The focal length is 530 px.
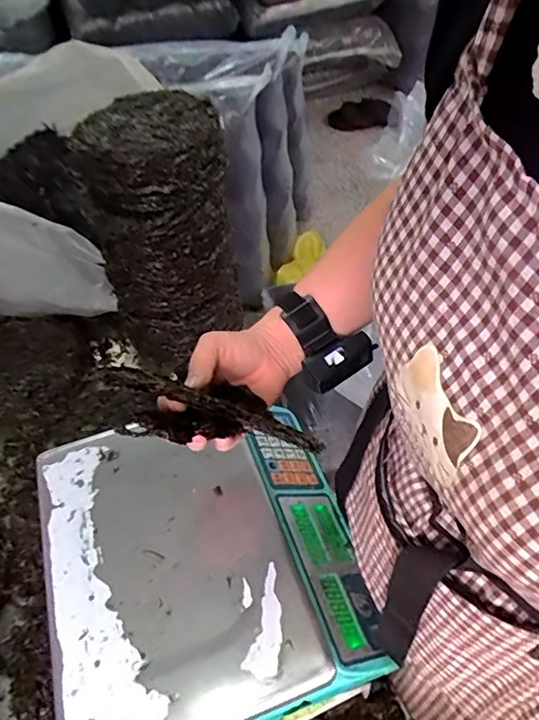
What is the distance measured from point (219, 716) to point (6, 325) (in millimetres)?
762

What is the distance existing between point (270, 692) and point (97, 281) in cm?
71.4

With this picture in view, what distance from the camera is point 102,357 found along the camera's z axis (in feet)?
3.180

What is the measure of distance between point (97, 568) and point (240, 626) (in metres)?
0.153

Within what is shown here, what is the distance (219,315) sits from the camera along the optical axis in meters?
0.896

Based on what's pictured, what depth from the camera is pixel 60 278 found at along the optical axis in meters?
0.935

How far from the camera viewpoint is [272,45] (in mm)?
1376

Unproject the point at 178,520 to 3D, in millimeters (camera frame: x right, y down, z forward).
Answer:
(-93, 165, 549)

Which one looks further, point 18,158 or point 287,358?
point 18,158

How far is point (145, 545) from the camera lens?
0.531 metres

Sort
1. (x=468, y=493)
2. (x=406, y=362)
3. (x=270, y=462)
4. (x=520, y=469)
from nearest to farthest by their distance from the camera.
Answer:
1. (x=520, y=469)
2. (x=468, y=493)
3. (x=406, y=362)
4. (x=270, y=462)

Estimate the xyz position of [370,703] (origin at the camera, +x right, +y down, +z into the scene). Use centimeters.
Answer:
(11.2, 38.1, 59.2)

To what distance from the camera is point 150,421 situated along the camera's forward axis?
41.9cm

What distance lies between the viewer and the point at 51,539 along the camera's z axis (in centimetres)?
54.4

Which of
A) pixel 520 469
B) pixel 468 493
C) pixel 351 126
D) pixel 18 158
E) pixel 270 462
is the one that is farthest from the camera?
pixel 351 126

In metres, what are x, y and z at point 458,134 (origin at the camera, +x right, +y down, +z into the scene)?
(0.090, -0.108, 0.254)

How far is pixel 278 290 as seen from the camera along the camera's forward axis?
1721 millimetres

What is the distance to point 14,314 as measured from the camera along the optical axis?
40.13 inches

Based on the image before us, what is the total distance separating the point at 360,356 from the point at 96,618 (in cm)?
34.3

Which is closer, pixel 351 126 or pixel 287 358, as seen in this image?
pixel 287 358

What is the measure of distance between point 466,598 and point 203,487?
0.288m

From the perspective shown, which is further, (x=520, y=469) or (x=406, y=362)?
(x=406, y=362)

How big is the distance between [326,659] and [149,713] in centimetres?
15.3
